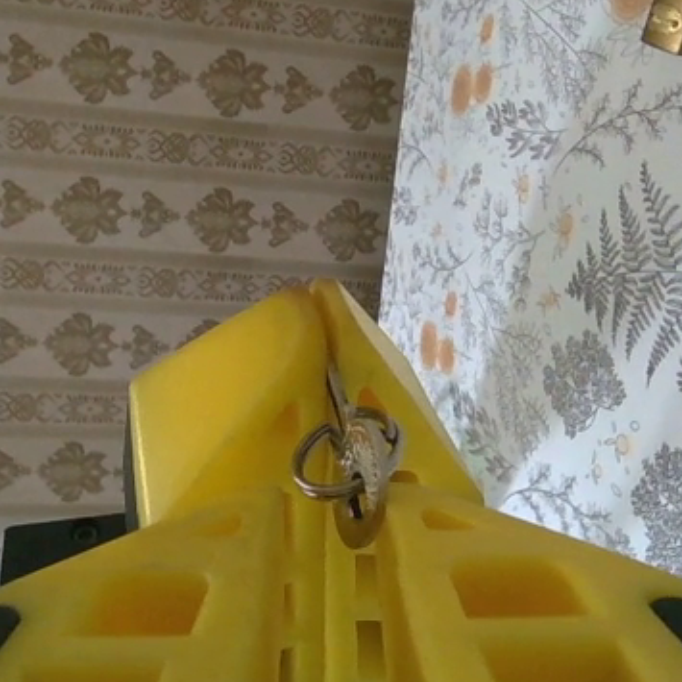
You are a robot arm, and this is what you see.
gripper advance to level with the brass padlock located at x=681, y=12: 25.3 centimetres.
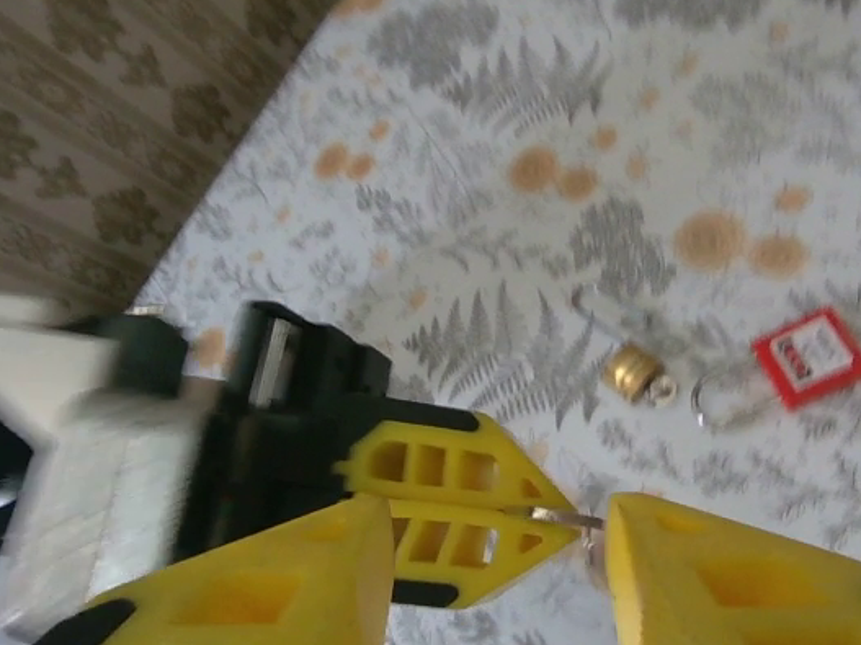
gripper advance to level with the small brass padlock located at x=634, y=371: 24.3 centimetres.
